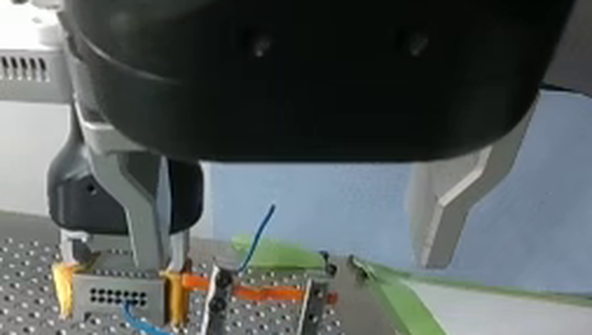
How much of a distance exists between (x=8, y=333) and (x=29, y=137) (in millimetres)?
491

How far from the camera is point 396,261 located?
72.6 centimetres

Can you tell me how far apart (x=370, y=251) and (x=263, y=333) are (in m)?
0.251

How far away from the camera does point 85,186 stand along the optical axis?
0.308 m

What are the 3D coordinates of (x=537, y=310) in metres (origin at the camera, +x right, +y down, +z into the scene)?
(0.226, 0.135, 0.682)

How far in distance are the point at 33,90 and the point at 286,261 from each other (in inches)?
17.21

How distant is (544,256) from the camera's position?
0.804 metres

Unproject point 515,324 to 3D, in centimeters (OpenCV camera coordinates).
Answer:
(19.1, 13.7, 63.2)

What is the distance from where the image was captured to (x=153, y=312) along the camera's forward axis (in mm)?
335

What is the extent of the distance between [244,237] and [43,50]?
479 mm

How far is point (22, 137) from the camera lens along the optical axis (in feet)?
2.867

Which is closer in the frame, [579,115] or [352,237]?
[352,237]

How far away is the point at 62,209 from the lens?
0.312 m

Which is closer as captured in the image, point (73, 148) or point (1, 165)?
point (73, 148)

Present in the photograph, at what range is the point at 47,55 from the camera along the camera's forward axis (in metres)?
0.220

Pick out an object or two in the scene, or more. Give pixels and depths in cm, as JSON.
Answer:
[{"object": "connector", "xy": [108, 296], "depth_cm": 33.3}]

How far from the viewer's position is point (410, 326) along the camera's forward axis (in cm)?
57.2

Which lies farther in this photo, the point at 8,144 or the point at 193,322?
the point at 8,144
